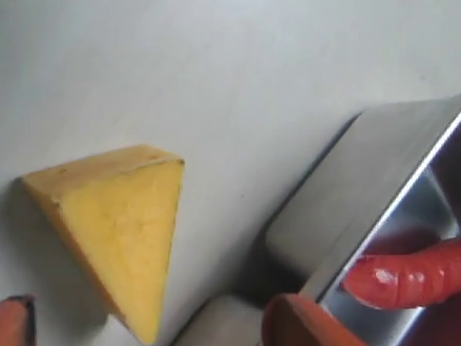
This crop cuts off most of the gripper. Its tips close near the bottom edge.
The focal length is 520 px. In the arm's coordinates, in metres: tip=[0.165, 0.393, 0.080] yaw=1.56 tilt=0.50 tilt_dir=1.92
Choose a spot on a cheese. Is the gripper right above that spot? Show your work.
Cheese: at (110, 203)
Where the gripper would land: (79, 262)
Error right in the image ≈ 0.009 m
Error up in the image ≈ 0.020 m
Image right, in the arm's axes = (cos(yaw), sin(yaw)) = (cos(1.56), sin(1.56)) = (0.011, 1.000)
Image up, in the arm's axes = (-sin(yaw), cos(yaw)) = (-1.000, 0.011)
Move = error right * image right + error up * image up = 0.009 * (0.011, 1.000) + 0.020 * (-1.000, 0.011) = (-0.020, 0.009) m
New position = tip + move = (0.165, 0.393) + (-0.020, 0.009) = (0.145, 0.402) m
Distance to move = sqrt((-0.020)^2 + 0.009^2) = 0.022 m
Lined up (within 0.02 m)? 0.022 >= 0.02, so no
